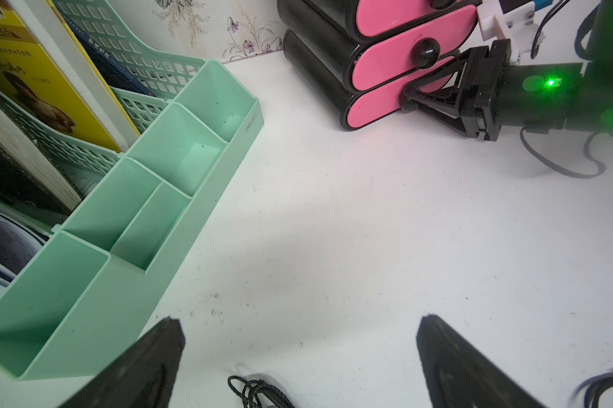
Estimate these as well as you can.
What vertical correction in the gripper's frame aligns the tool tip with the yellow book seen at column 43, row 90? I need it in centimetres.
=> The up/down move of the end effector in its own frame that lines it up with the yellow book seen at column 43, row 90 is 5.1cm up.
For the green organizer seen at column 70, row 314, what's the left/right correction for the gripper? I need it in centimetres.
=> Roughly 16.1cm to the left for the green organizer seen at column 70, row 314.
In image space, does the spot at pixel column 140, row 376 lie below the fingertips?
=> Yes.
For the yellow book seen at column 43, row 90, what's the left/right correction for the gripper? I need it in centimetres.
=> Roughly 29.0cm to the left for the yellow book seen at column 43, row 90.
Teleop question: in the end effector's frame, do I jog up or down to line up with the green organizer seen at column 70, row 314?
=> To aim directly at the green organizer seen at column 70, row 314, the end effector must shift, in its own frame, down.
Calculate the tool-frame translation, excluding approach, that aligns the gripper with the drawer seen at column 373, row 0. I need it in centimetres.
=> Aligning the claw with the drawer seen at column 373, row 0 in the tool frame takes 6.6cm to the right and 12.6cm up.
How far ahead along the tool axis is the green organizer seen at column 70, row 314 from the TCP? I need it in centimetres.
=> Something like 5.6cm.
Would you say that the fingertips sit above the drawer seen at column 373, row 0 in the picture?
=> No.
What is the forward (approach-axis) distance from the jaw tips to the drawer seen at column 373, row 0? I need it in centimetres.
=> Something like 21.1cm.
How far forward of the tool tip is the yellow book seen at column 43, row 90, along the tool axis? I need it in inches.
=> 9.3in along the approach axis.
